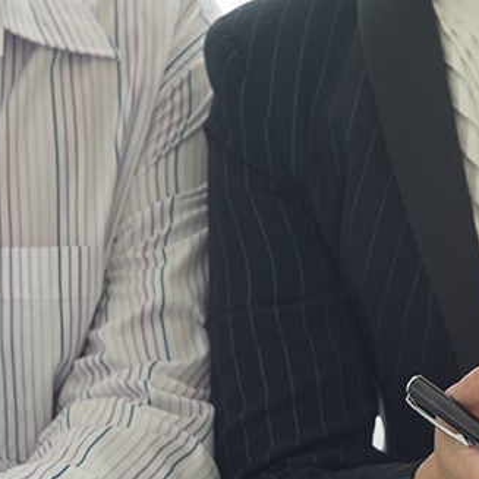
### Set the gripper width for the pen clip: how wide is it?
About 0.5 cm across.

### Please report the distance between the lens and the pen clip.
Looks like 115.7 cm.

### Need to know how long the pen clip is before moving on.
That's around 4.4 cm.

